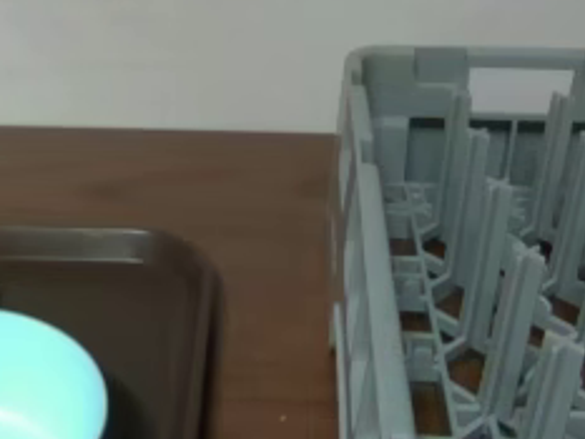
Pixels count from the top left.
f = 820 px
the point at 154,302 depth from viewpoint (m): 0.42
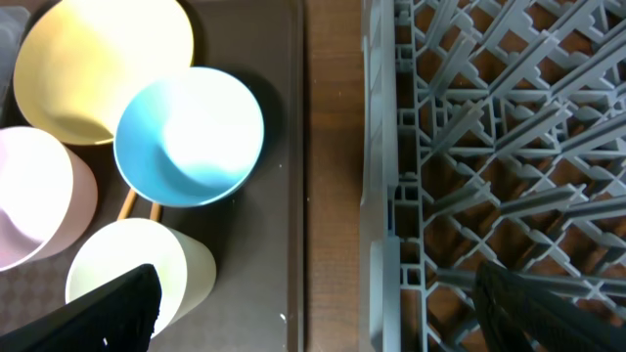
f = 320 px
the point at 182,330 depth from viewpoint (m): 0.26
